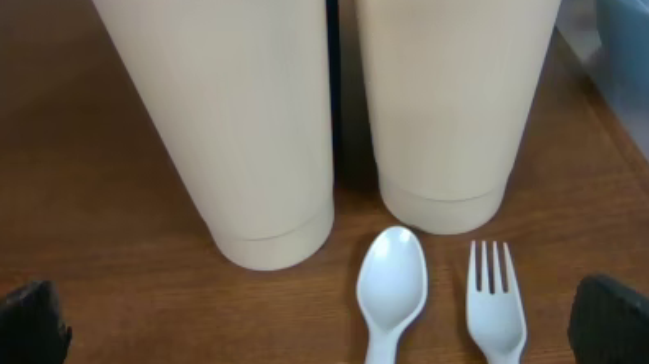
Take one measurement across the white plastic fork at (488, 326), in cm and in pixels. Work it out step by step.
Actual size ~ 2.4 cm
Edge pixels: (469, 326), (525, 326)
Size in the image = 525 - 469 = 56 px
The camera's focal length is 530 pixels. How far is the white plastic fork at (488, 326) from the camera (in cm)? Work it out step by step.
Distance from the camera = focal length * actual size / size in the image = 530 * 2.4 / 56 = 22.7 cm
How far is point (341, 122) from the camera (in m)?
0.357
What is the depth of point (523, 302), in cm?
25.0
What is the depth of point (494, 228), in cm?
28.3
